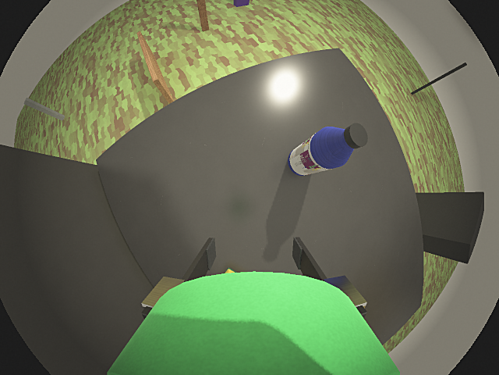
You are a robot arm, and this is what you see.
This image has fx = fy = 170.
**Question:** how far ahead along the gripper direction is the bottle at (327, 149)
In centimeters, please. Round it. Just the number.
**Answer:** 7

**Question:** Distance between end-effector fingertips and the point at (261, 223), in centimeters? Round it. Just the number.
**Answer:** 21

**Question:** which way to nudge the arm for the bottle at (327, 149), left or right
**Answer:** right

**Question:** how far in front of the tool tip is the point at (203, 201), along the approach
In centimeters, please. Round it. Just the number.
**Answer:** 20

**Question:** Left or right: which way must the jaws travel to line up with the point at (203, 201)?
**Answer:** left

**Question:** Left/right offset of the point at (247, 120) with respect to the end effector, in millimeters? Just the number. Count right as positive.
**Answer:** -14

